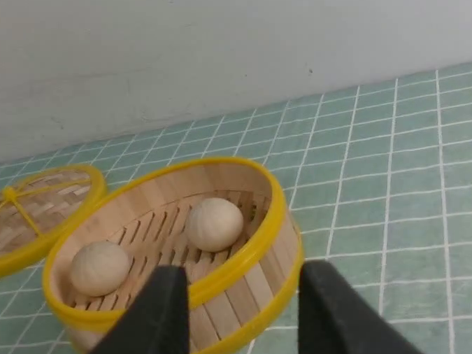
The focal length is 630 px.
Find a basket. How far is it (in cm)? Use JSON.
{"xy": [244, 277], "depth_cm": 47.9}
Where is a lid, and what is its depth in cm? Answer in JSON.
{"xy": [1, 237], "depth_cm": 77.3}
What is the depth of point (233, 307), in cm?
48.0
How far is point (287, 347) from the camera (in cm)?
47.6
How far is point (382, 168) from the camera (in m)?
0.64
